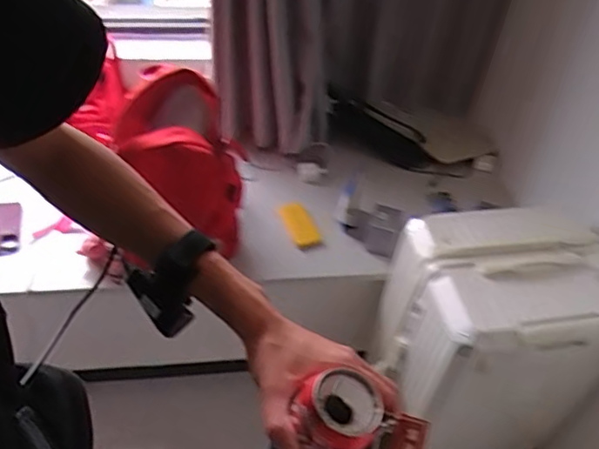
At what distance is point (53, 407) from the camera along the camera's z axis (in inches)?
23.09

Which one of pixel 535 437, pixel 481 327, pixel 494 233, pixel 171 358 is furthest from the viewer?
pixel 171 358

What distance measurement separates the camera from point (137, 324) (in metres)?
1.61

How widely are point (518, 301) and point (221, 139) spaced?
73.8 centimetres

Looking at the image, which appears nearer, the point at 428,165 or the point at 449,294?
the point at 449,294

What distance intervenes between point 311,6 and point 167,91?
457mm

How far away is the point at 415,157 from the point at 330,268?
53.9 cm

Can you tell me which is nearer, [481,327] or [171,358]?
[481,327]

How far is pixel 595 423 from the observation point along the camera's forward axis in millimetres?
1334

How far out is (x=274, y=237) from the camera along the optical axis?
157.0 centimetres

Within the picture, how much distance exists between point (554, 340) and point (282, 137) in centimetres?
93.7

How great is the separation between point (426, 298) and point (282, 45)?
79.1cm

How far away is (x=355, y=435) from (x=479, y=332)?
68.5 cm

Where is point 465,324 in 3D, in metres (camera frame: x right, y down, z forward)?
(0.300, 0.180, 1.056)

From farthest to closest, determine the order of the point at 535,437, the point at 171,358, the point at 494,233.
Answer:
the point at 171,358
the point at 535,437
the point at 494,233

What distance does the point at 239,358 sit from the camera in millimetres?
1653

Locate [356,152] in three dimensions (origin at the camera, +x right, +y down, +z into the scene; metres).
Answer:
(0.179, -0.226, 1.838)

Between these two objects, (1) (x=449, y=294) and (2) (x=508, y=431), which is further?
(2) (x=508, y=431)

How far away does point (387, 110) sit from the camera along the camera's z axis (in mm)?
2064

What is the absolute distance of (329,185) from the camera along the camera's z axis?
1708mm

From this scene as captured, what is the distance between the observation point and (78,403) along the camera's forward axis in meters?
0.62

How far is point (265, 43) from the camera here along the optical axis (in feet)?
5.06

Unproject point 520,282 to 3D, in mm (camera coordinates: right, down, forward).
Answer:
(425, 111, 1124)
